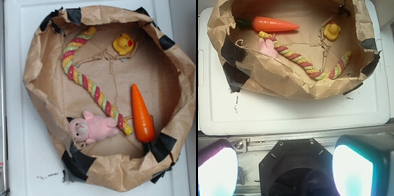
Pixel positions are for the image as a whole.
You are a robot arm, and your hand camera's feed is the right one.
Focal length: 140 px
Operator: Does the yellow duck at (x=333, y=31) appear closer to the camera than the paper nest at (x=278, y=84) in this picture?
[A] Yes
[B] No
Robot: B
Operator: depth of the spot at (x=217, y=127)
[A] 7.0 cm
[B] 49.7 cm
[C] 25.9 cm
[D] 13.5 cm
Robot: C
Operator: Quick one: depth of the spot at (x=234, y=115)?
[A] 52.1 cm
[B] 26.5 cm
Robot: B
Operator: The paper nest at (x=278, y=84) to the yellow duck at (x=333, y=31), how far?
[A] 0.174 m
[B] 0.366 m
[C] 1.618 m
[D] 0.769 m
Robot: A
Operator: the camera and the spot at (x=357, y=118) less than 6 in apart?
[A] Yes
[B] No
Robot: B
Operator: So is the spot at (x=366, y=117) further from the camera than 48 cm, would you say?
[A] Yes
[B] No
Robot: B
